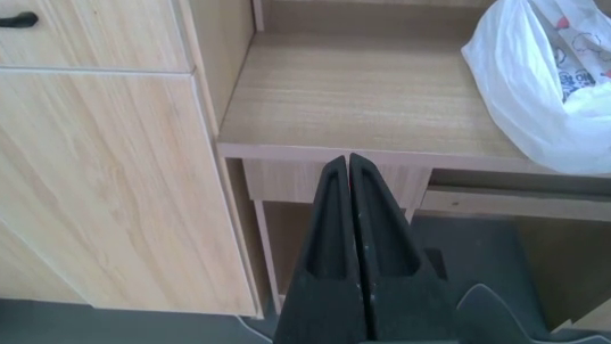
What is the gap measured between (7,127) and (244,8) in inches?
16.03

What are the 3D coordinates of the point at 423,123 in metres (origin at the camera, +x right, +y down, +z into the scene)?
(0.185, -0.075, 0.573)

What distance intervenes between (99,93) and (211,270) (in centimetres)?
45.5

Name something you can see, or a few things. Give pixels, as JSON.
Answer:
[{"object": "bag", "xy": [568, 81]}]

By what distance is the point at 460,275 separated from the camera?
1129 millimetres

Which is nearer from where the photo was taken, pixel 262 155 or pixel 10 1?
pixel 10 1

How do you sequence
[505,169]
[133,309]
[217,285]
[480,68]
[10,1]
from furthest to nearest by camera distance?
[133,309] > [217,285] > [480,68] > [505,169] > [10,1]

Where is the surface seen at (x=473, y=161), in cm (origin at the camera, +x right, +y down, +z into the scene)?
(24.5, -1.5, 53.2)

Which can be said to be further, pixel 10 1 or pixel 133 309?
pixel 133 309

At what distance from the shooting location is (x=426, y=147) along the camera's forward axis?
1.764 feet

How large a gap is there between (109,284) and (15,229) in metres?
0.24

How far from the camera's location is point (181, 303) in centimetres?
93.5

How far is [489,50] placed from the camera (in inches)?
23.27

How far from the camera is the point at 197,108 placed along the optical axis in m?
0.49

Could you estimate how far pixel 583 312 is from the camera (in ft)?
2.92

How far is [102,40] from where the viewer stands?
428mm

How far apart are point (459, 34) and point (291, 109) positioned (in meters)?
0.41

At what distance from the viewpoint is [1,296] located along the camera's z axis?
101.0 centimetres
